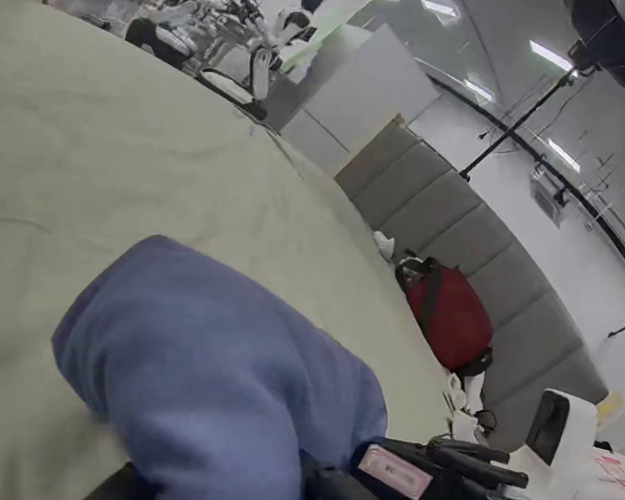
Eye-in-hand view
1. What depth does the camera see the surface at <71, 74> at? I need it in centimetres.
30.6
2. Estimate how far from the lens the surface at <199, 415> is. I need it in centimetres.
7.3
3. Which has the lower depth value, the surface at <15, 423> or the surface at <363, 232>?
surface at <15, 423>
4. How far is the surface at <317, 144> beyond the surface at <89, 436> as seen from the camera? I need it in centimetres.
324.4
